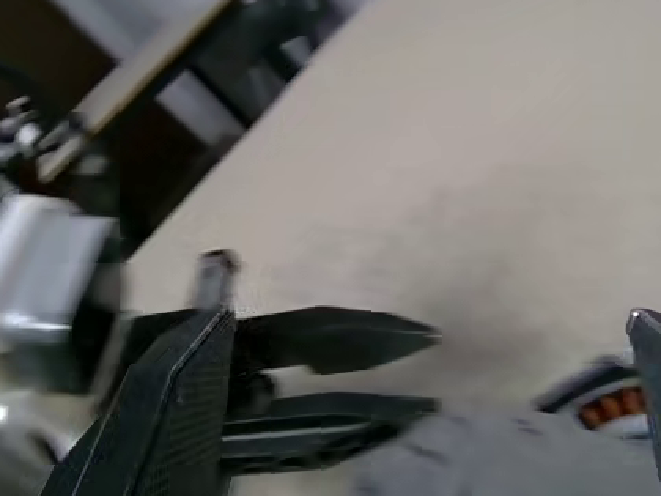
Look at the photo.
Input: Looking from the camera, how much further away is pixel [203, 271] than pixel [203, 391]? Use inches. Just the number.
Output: 4.0
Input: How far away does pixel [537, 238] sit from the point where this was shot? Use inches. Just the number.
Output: 9.4
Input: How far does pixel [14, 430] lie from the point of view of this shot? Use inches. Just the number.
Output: 6.9
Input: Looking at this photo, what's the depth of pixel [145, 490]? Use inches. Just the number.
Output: 2.7
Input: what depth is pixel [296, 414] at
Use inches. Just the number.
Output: 6.4
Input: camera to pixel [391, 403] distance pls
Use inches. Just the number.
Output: 6.2
